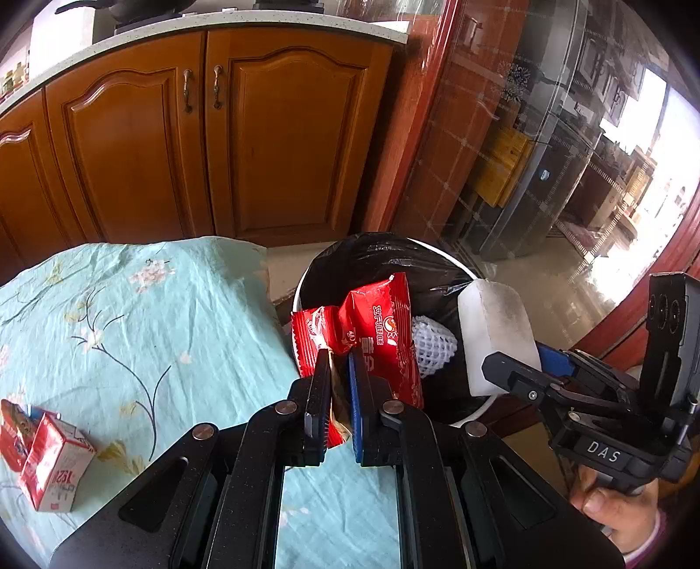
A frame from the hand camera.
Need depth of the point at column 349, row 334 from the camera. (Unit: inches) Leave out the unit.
4.5
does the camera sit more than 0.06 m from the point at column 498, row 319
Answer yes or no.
Yes
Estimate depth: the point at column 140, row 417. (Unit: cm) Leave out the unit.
15.1
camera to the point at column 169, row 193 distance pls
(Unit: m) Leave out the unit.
0.602
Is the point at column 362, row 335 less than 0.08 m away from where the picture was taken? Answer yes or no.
No
